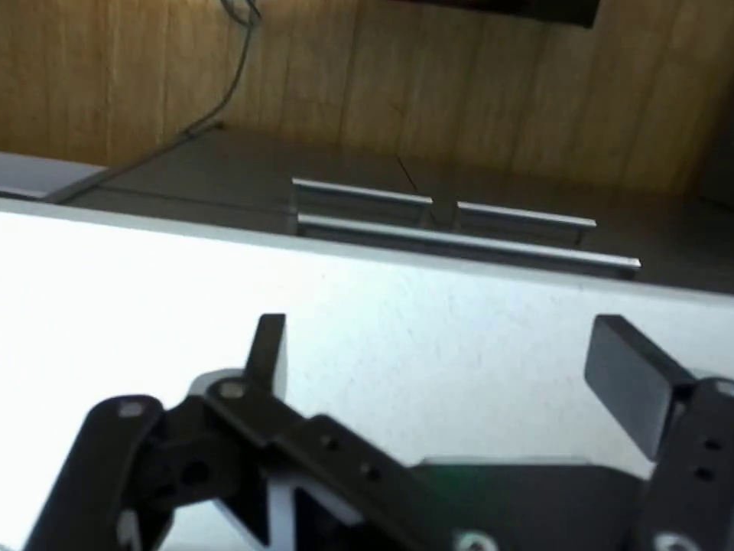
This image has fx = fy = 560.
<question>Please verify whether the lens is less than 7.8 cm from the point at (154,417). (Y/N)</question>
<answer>N.</answer>
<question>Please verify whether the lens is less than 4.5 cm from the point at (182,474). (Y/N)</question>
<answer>N.</answer>
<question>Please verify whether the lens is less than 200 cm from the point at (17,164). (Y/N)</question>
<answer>Y.</answer>
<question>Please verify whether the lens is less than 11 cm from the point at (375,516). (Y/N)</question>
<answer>Y.</answer>
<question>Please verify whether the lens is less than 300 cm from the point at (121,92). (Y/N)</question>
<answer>Y.</answer>
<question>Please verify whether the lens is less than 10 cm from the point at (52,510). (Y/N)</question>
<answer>Y.</answer>
